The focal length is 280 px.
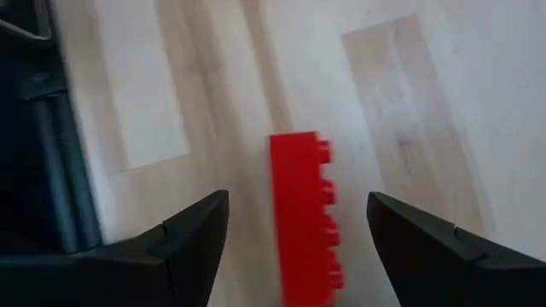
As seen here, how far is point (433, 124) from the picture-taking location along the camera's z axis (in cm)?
12.8

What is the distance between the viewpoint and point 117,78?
0.458ft

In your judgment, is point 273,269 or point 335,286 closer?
point 335,286

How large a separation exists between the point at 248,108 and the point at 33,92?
0.112 meters

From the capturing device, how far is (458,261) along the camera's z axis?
61 mm

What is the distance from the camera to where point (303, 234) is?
99 mm

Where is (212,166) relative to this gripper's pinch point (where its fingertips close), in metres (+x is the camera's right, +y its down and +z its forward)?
(-0.039, -0.013, 0.025)

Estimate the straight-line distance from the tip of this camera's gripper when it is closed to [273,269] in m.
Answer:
0.043

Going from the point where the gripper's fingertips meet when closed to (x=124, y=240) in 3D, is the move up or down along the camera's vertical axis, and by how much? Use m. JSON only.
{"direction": "down", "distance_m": 0.024}

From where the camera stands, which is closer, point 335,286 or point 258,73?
point 335,286

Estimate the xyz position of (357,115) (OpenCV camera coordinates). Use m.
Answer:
(0.040, -0.018, 0.130)

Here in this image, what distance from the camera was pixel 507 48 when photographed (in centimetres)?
12.7

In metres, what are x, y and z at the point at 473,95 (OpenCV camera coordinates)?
(0.093, -0.027, 0.127)

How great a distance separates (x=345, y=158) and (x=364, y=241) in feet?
0.129

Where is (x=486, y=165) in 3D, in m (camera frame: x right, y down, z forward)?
(0.097, 0.005, 0.125)

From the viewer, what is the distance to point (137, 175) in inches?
5.39

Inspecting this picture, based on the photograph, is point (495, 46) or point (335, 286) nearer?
point (335, 286)

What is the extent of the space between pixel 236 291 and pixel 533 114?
159 mm

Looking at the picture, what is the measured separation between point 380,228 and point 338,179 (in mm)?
38

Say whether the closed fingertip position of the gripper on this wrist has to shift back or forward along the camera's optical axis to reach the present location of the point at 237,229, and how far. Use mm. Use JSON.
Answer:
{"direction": "forward", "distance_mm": 23}

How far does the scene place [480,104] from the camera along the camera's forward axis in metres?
0.126

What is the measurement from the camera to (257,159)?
0.436ft

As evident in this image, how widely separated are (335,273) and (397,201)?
0.112 ft

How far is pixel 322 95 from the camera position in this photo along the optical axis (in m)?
0.132

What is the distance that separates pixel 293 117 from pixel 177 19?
0.077 metres
